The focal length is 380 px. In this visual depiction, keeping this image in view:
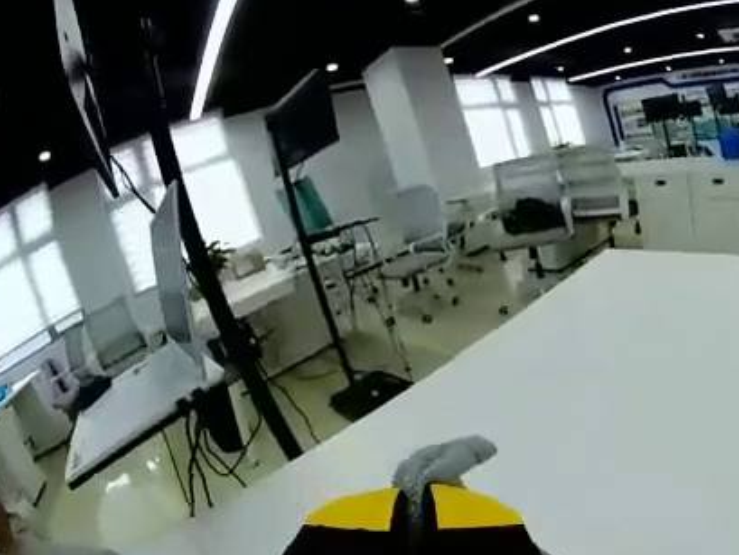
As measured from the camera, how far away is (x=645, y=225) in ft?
6.660

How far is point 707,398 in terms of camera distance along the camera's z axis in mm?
260

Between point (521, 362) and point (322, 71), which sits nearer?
point (521, 362)

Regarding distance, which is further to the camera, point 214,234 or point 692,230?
point 214,234

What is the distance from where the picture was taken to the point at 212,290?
0.590 metres

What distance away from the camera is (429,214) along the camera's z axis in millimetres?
3276

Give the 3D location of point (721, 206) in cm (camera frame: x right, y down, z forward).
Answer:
(202.7, -49.5, 150.3)

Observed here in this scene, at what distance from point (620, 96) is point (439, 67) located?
362.5cm

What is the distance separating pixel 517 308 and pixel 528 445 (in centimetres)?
236.5

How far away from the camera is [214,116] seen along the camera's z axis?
4243mm

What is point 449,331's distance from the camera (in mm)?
2517

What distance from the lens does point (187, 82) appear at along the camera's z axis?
11.130ft

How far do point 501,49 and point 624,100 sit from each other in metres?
2.338

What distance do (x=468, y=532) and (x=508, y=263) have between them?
380.7cm

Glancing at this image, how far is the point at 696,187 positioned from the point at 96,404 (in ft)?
9.132

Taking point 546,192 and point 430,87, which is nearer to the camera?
point 546,192

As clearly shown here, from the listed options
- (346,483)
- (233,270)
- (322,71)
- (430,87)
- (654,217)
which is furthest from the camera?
(430,87)

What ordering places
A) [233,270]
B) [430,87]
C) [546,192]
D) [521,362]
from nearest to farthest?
1. [521,362]
2. [546,192]
3. [233,270]
4. [430,87]

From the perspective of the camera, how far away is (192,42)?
107.94 inches

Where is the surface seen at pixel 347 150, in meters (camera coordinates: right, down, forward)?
(-0.294, -1.622, 4.722)

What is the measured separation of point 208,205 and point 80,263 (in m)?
1.741

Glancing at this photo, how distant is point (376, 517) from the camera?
0.085 meters

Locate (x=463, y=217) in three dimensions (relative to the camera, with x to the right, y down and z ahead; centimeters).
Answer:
(88.5, -58.0, 355.2)
